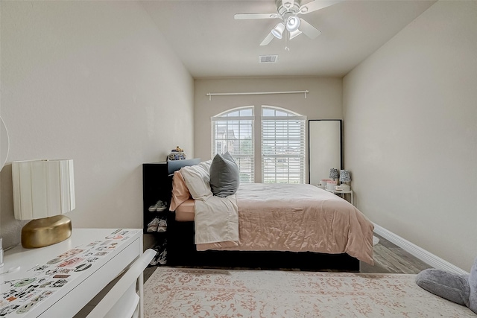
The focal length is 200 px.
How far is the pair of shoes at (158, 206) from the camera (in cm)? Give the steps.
Edge pixels: (148, 207), (167, 206)
Real size ≈ 19.7 cm
Size in pixels = √((167 − 148)² + (207 − 206)²) = 19 px
Depth = focal length × real size ÷ size in pixels = 200 × 19.7 ÷ 19 = 207.4 cm
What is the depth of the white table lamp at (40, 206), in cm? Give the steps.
Edge pixels: (43, 159), (43, 247)
Real size ≈ 39.1 cm
Size in pixels = 247 − 159 = 88 px
Depth = focal length × real size ÷ size in pixels = 200 × 39.1 ÷ 88 = 88.9 cm
